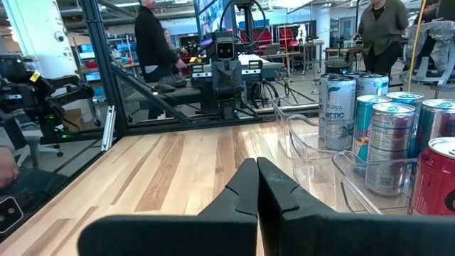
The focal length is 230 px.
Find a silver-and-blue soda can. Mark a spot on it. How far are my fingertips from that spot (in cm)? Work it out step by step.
Where the fingertips would meet: at (253, 168), depth ≈ 10.9 cm
Silver-and-blue soda can: at (372, 82), depth ≈ 47.0 cm
Ahead = object depth - fingertip depth = 47.0 - 10.9 = 36.1 cm
Right of the fingertips ≈ 27.8 cm
Down from the fingertips ≈ -11.3 cm
Straight-line distance = √(ahead² + right² + down²) = √(36.1² + 27.8² + (-11.3)²) = 46.9 cm
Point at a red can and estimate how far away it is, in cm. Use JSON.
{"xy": [434, 196], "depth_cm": 23.4}
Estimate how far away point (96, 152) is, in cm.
66.1
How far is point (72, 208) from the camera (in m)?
0.413
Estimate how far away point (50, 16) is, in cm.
345.5
